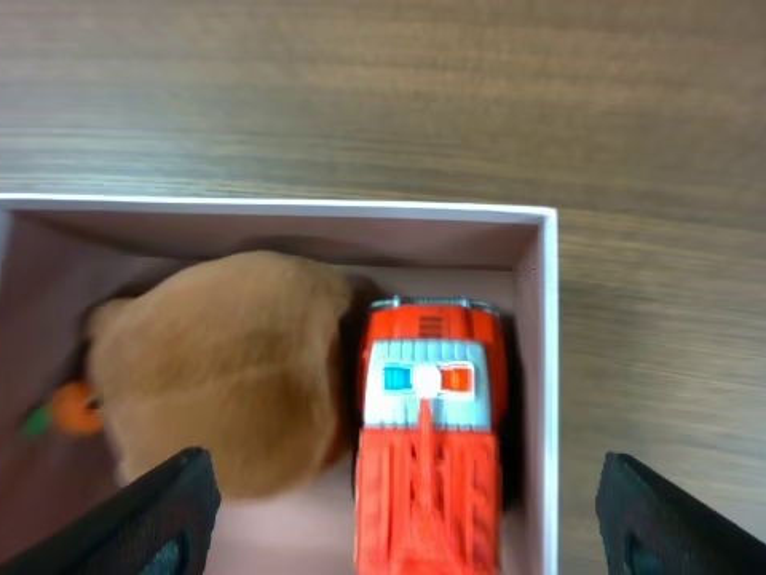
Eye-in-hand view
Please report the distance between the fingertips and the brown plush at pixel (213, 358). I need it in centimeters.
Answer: 8.9
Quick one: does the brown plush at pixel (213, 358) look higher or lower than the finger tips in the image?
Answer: higher
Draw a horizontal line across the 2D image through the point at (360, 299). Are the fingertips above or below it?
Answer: below
